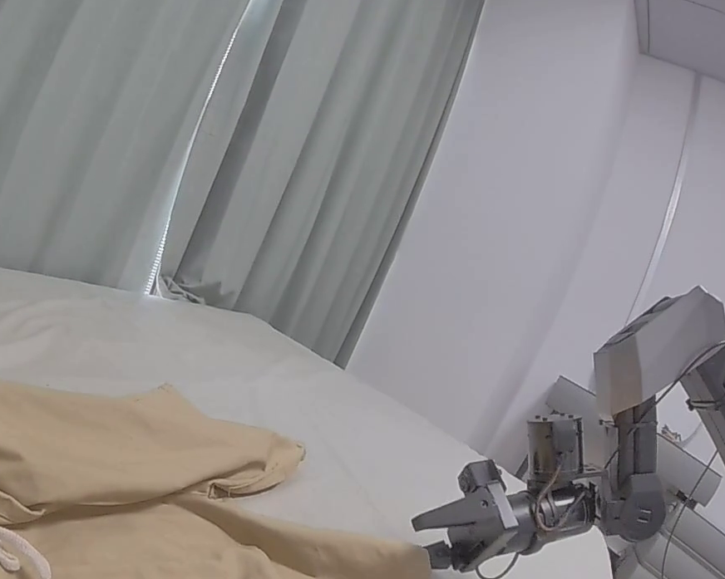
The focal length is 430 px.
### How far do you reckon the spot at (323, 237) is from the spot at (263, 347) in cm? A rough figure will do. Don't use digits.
eighty-seven centimetres

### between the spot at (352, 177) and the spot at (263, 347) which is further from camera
the spot at (352, 177)

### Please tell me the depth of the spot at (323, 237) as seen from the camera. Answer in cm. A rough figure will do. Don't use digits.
two hundred centimetres

